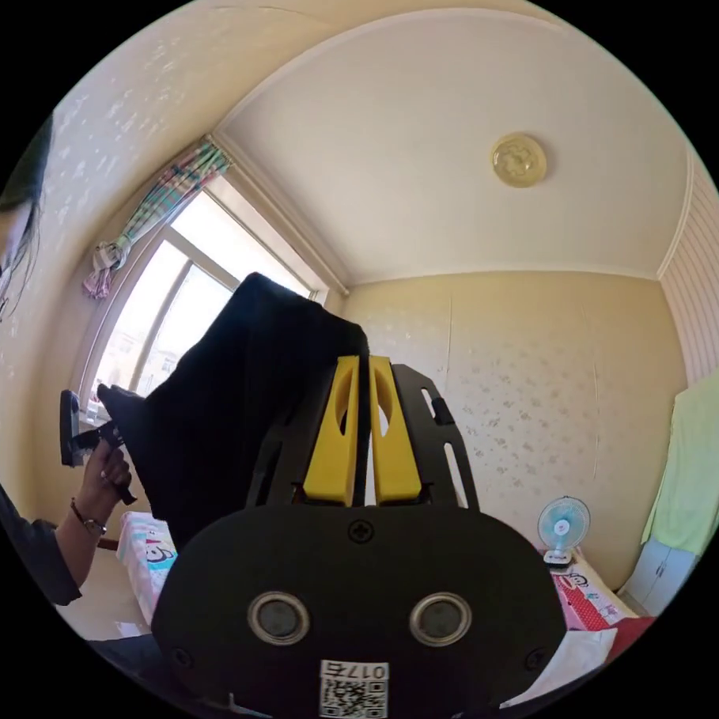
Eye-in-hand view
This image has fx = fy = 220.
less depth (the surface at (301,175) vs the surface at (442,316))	the surface at (301,175)
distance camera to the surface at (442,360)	1.86 metres
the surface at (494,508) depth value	1.29 metres
